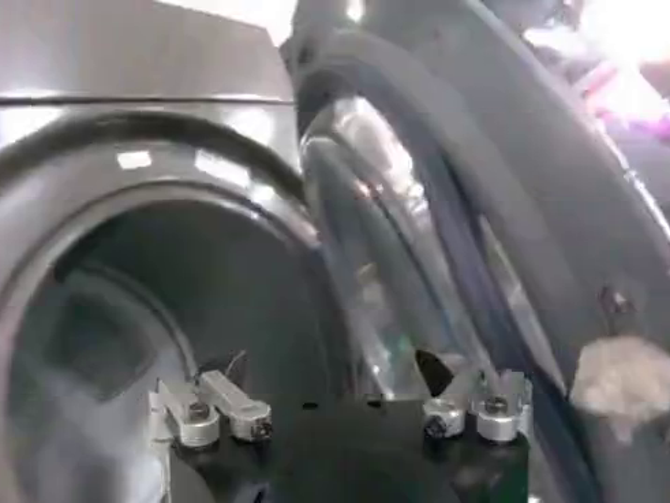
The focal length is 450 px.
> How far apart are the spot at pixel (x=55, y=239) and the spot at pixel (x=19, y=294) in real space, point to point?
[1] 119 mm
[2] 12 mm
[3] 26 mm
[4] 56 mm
[4] 56 mm
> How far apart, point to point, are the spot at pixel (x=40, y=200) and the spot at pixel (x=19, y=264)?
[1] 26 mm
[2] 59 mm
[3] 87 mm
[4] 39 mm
[2] 59 mm
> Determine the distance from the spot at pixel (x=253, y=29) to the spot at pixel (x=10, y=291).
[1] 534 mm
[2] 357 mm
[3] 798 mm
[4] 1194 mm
[1] 534 mm
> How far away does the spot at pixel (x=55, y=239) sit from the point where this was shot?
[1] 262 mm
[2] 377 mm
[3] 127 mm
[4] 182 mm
[2] 377 mm
